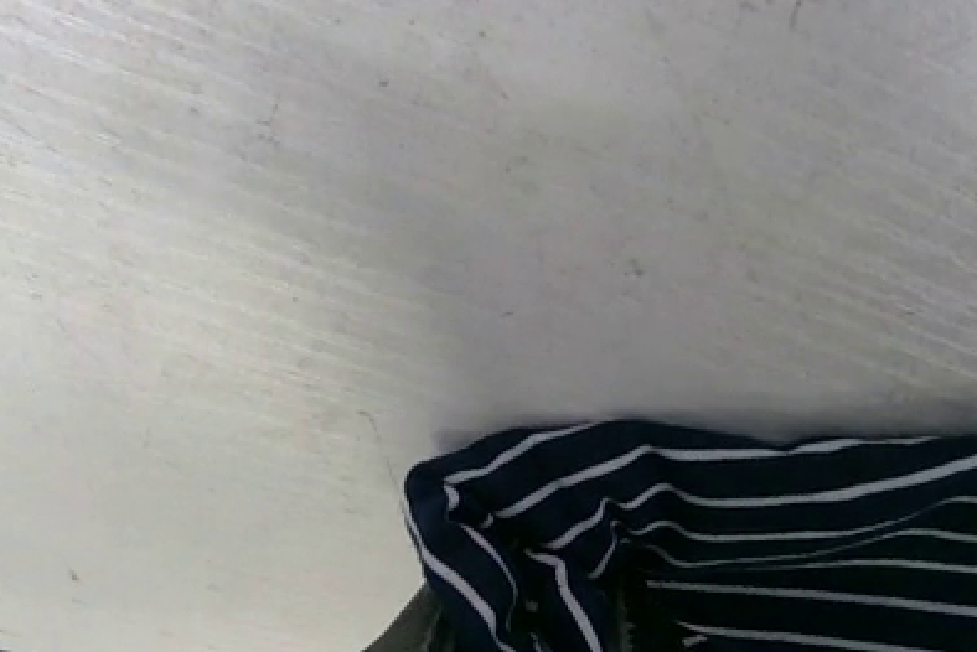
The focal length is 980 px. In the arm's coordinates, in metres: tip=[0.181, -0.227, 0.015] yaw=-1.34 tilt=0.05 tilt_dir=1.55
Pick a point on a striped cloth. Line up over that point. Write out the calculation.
Striped cloth: pixel (921, 601)
Going straight down, the gripper lands at: (552, 550)
Error right in the image ≈ 0.053 m
Error up in the image ≈ 0.008 m, after correcting for the viewing angle (in raw pixels, the point is below the landing spot)
Image right, in the arm's axes = (cos(yaw), sin(yaw)) = (cos(-1.34), sin(-1.34)) = (0.229, -0.973)
Image up, in the arm's axes = (-sin(yaw), cos(yaw)) = (0.973, 0.229)
Move = error right × image right + error up × image up = 0.053 × (0.229, -0.973) + 0.008 × (0.973, 0.229) = (0.020, -0.050) m
New position = tip + move = (0.181, -0.227) + (0.020, -0.050) = (0.201, -0.277) m
Distance to move = √(0.020² + (-0.050)²) = 0.054 m
Lined up already (within 0.02 m)? 0.054 ≥ 0.02, so no
